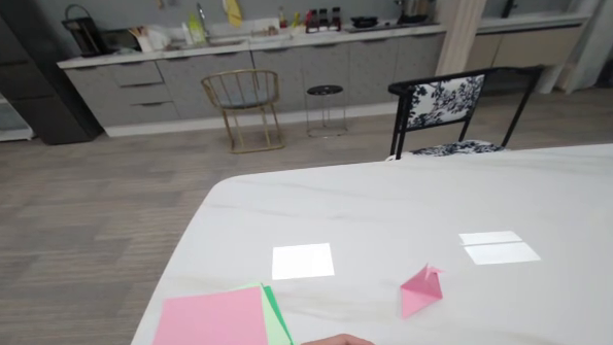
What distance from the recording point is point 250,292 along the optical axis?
442 millimetres

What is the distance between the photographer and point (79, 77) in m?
3.556

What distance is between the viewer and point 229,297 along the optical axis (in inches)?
17.12

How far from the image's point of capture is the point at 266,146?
3028 mm

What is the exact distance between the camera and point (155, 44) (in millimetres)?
3508

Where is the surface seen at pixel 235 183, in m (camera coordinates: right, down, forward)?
(-0.166, 0.037, 0.794)

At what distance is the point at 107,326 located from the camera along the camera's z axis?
108.8 centimetres

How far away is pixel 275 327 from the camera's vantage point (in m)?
0.371

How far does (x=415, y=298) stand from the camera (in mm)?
399

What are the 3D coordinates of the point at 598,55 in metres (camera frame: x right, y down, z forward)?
(2.844, -1.404, 3.882)

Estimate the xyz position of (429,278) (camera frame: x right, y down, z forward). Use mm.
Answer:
(166, 182, 403)

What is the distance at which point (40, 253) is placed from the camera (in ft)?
5.628
